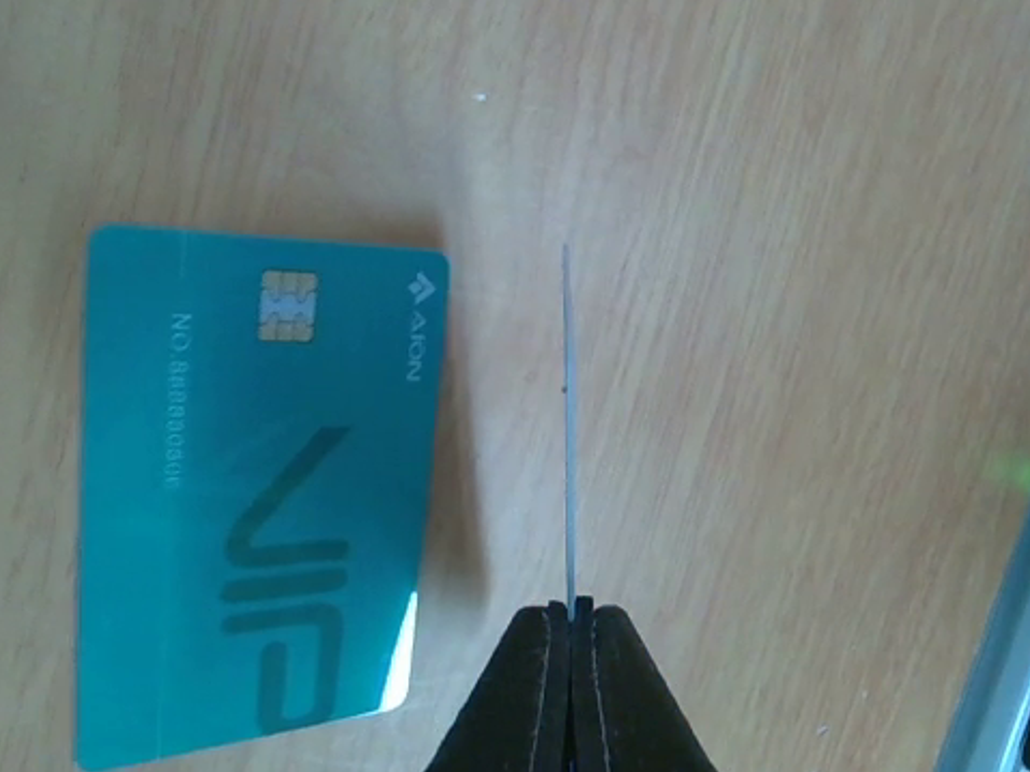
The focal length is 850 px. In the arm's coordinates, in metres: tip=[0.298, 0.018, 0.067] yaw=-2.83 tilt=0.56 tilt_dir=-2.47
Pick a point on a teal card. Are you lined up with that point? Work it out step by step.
Teal card: at (263, 370)
Spot straight below the gripper: (397, 471)
Gap right in the picture ≈ -0.021 m
Gap up in the picture ≈ 0.020 m
Picture right, in the arm's axes = (cos(yaw), sin(yaw)) = (cos(-2.83), sin(-2.83)) = (-0.952, -0.307)
Picture up, in the arm's axes = (-sin(yaw), cos(yaw)) = (0.307, -0.952)
Move = gap right * picture right + gap up * picture up = -0.021 * (-0.952, -0.307) + 0.020 * (0.307, -0.952) = (0.026, -0.013) m
Goal = tip + move = (0.298, 0.018) + (0.026, -0.013) = (0.324, 0.005) m
Distance to move = sqrt(0.026^2 + (-0.013)^2) = 0.029 m
Lined up (within 0.02 m)? 0.029 >= 0.02, so no
